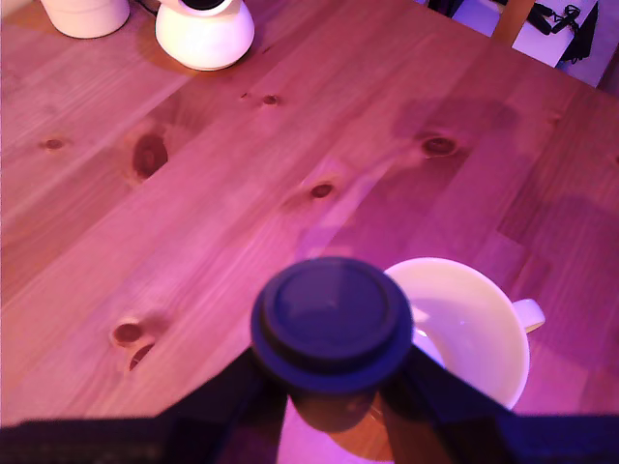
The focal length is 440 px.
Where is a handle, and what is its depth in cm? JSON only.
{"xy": [527, 312], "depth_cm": 22.5}
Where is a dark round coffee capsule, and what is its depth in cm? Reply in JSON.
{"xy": [333, 318], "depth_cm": 8.3}
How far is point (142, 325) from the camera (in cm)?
27.3
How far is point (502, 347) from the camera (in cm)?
21.4
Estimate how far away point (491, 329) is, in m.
0.220
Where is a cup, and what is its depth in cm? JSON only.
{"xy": [473, 329], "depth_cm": 23.1}
